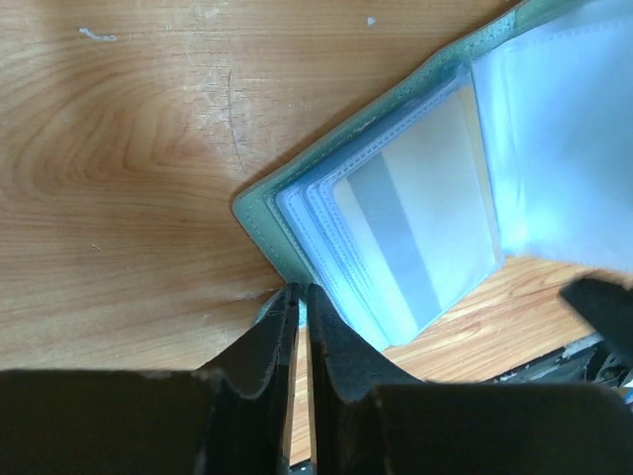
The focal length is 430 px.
how far away is the card holder near [259, 212] from the camera in this shot
Answer in inches. Number only. 5.0
What depth would a depth sensor at the camera report for the point at [366, 334]? Answer in inches. Number only. 6.6
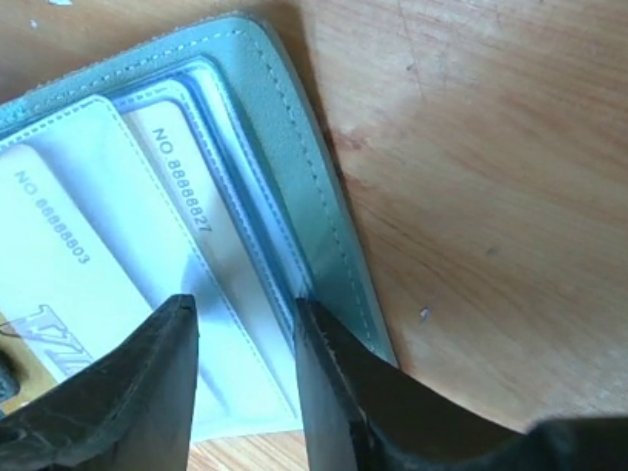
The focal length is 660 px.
how far away is the point at [370, 371] from the camera in this shot
Answer in inches. Number only. 3.9
What depth would a depth sensor at the camera report for the point at [327, 0]? Answer in inches. Number only. 4.5
